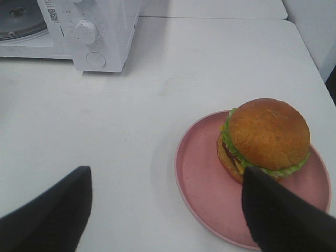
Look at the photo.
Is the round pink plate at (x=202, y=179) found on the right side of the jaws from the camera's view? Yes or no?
Yes
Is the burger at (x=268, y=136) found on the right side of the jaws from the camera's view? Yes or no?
Yes
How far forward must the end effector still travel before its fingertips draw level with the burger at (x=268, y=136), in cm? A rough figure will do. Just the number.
17
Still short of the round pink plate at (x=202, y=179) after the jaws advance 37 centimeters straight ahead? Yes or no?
No
